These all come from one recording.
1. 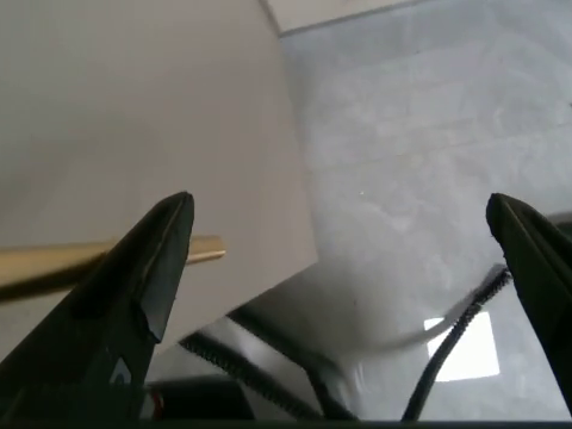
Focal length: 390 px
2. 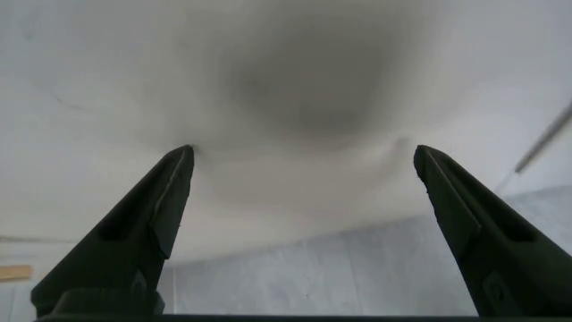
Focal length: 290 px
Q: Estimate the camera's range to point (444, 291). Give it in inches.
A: 22.5 inches.
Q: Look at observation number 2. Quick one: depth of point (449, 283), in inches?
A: 22.4 inches.
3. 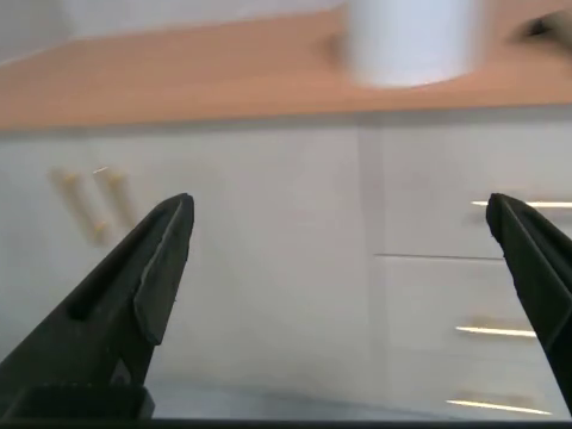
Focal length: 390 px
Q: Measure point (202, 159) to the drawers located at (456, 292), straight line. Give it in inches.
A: 16.1 inches.
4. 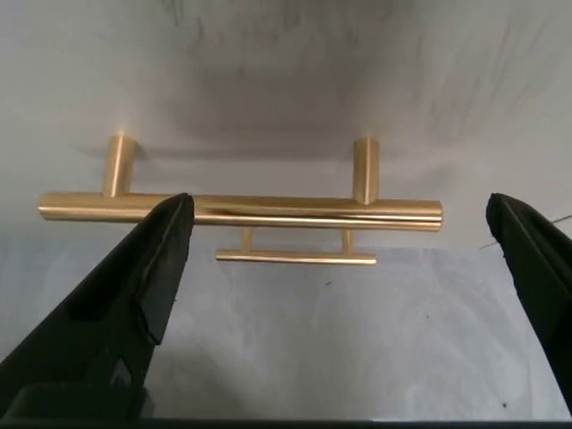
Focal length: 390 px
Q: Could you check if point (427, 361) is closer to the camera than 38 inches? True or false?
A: True.
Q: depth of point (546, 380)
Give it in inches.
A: 19.7 inches.
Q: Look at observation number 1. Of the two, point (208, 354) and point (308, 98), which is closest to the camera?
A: Point (208, 354).
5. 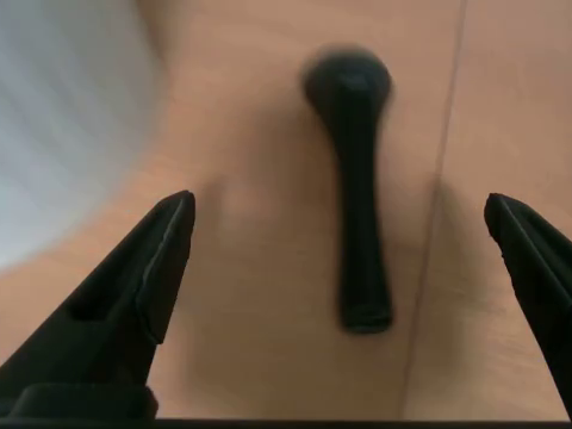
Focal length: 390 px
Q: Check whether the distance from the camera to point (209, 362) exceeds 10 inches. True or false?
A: False.
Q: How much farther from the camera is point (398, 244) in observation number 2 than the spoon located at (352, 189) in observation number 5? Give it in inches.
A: 17.8 inches.
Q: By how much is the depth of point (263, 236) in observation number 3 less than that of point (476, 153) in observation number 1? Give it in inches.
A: 4.4 inches.
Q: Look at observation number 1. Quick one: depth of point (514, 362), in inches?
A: 26.5 inches.
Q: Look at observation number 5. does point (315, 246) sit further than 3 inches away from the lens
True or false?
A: True.
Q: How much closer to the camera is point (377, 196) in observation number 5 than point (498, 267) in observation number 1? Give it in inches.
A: 19.9 inches.
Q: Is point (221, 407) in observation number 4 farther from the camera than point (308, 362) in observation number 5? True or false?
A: True.
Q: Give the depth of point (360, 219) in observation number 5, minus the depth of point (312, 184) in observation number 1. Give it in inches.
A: -23.5 inches.
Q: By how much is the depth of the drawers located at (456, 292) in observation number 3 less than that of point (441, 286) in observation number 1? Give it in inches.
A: 5.6 inches.
